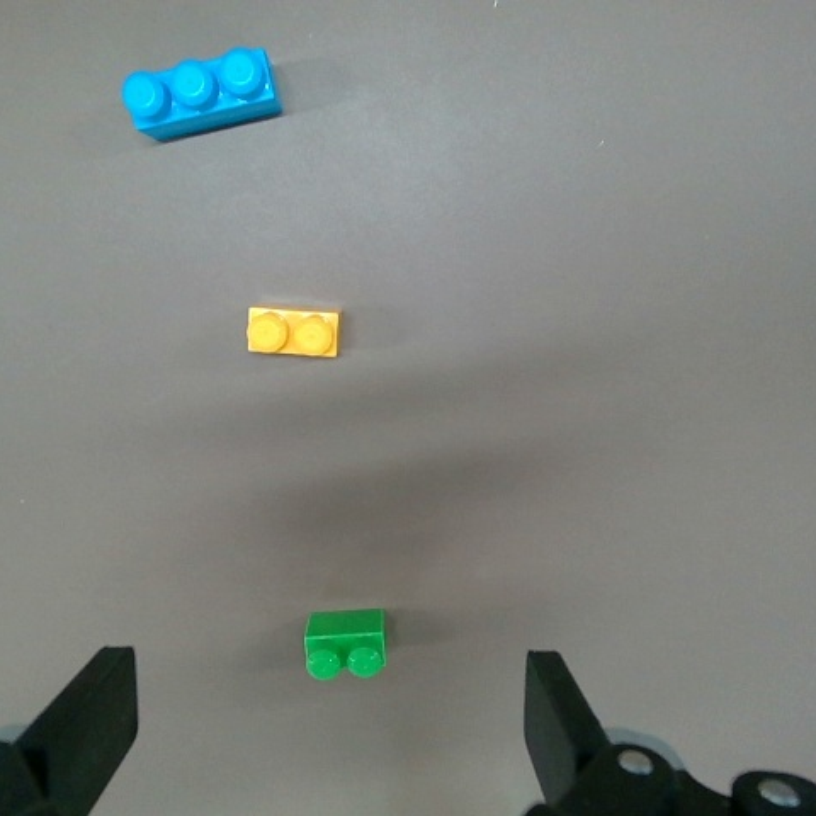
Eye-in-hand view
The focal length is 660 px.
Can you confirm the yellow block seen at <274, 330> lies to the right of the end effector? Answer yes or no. No
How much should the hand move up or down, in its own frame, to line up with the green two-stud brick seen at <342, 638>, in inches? Down: 5.6 in
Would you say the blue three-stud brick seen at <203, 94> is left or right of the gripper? Left
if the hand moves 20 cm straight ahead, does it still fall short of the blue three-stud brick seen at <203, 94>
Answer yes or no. Yes
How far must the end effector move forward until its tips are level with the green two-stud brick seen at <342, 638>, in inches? Approx. 13.4 in
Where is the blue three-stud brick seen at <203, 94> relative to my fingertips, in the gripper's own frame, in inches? Left: 3.9 in; up: 9.5 in; forward: 10.6 in
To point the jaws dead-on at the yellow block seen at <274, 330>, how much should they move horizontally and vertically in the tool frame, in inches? Left: 2.4 in; up: 3.7 in
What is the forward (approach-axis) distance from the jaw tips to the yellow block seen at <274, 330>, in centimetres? Approx. 30.0 cm
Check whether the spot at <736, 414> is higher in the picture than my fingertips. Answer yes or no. Yes
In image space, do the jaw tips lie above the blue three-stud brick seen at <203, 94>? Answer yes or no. No
